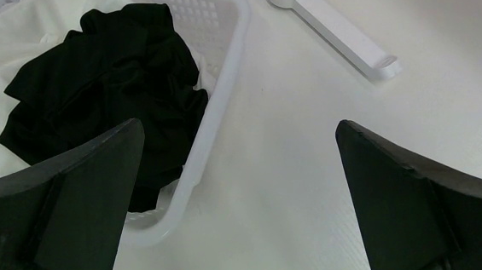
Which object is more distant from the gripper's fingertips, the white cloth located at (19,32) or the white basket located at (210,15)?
the white cloth

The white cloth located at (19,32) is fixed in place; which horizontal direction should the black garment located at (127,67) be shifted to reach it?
left

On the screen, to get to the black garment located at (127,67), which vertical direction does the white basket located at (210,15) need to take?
down

